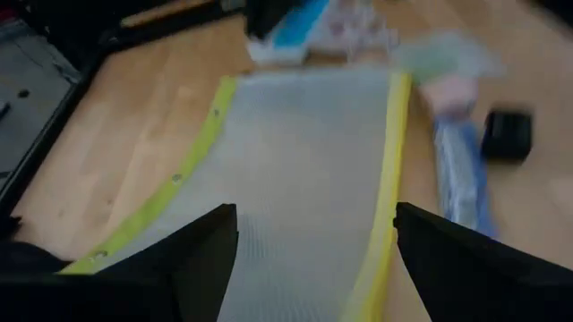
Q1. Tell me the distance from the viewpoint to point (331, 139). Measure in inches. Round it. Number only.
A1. 13

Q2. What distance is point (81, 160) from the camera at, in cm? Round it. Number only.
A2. 42

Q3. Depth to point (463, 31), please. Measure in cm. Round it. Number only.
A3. 38

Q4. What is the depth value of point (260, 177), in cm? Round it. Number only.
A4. 32

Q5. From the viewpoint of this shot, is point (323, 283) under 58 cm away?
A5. Yes.

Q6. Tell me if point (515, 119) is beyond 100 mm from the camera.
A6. Yes.

